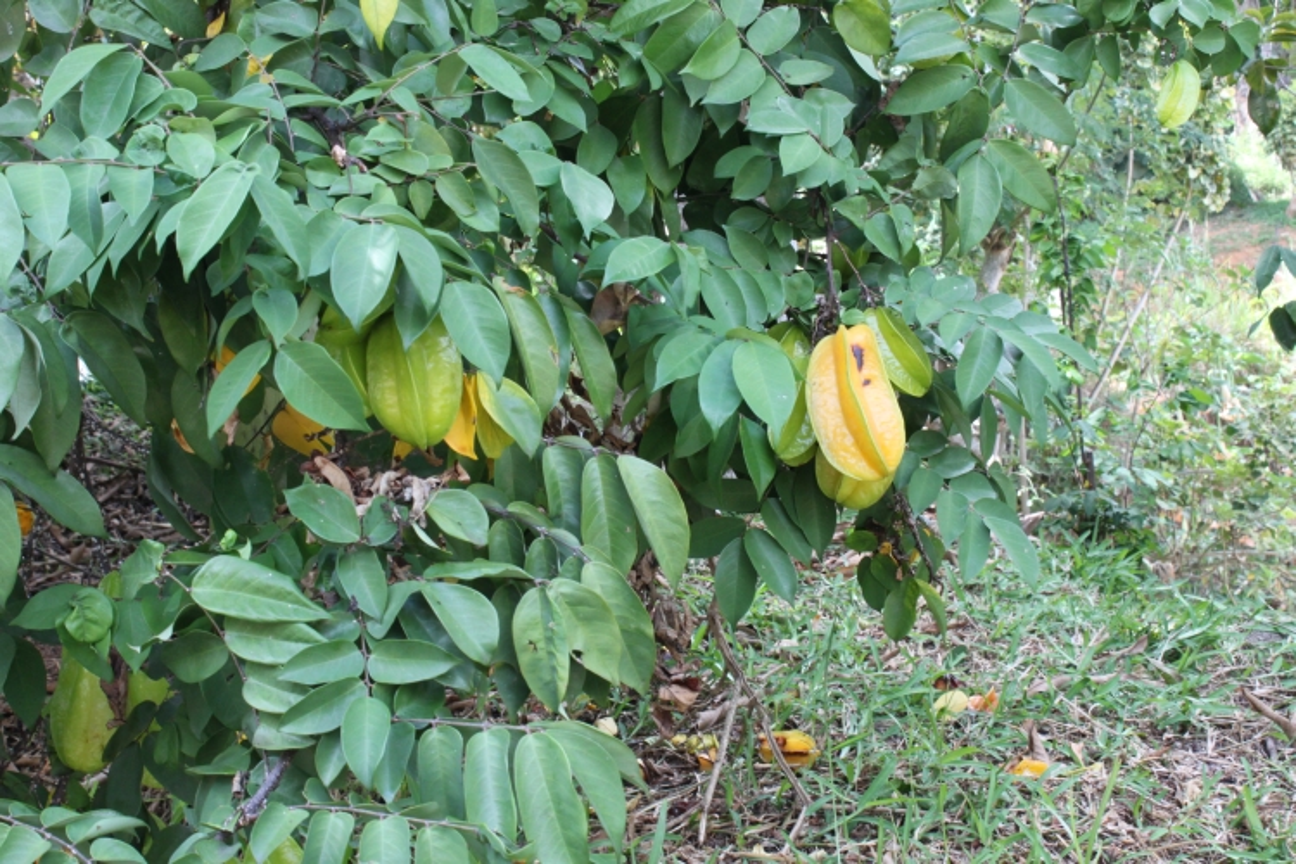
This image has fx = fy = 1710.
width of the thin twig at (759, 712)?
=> Width-wise, the thin twig at (759, 712) comes in at 0.7 centimetres.
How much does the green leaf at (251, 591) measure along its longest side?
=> The overall length of the green leaf at (251, 591) works out to 7.7 centimetres.
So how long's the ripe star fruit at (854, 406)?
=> The true length of the ripe star fruit at (854, 406), not its pixel size, is 10.0 centimetres.
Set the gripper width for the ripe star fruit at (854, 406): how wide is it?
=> The ripe star fruit at (854, 406) has a width of 5.6 centimetres.
